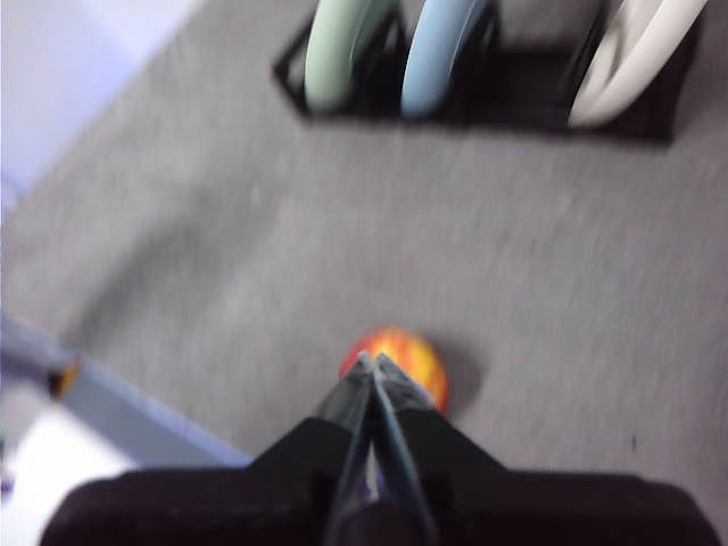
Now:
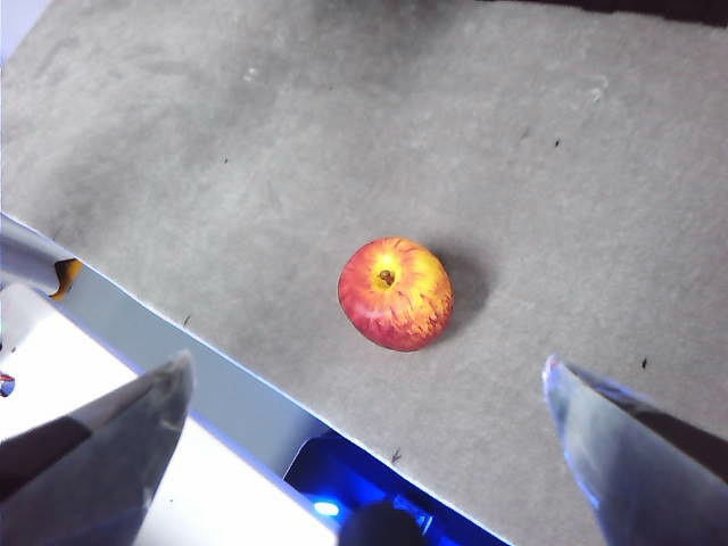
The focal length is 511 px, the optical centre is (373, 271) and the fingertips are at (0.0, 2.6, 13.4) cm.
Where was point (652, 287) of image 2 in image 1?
[632, 367]
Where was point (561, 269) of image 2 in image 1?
[547, 354]
